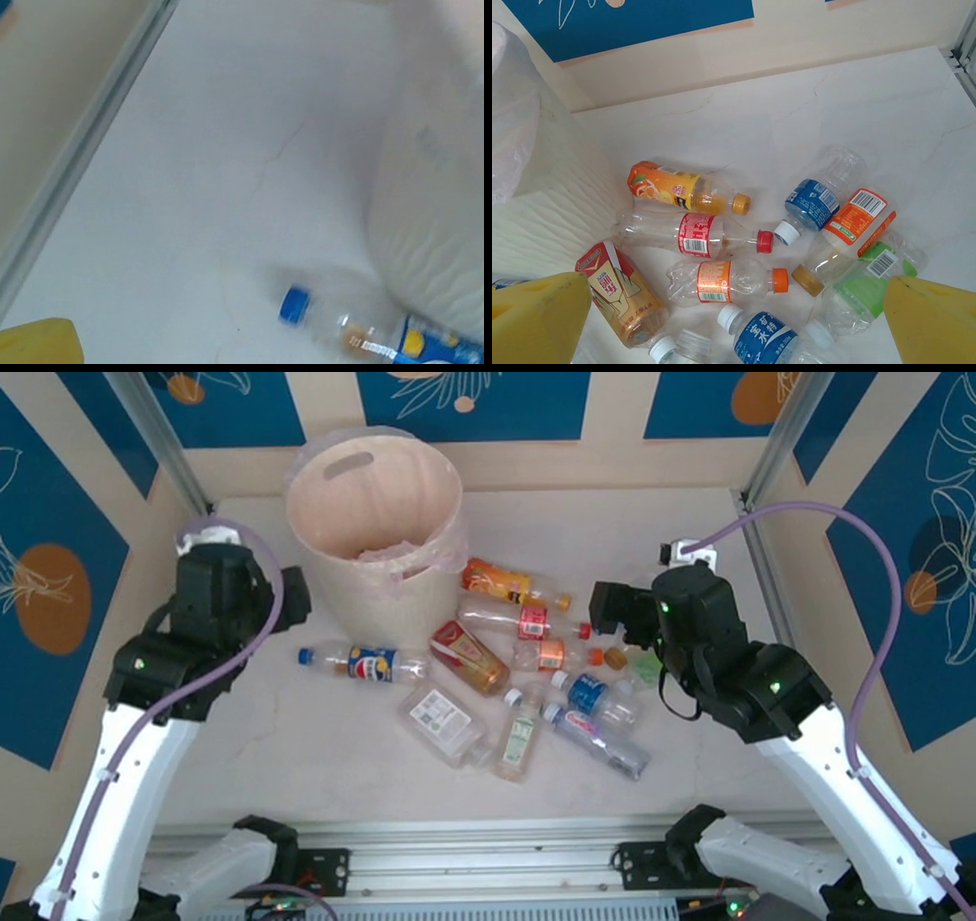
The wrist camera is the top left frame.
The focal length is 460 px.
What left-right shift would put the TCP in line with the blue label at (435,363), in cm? 9.7 right
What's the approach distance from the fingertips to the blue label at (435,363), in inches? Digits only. 6.9
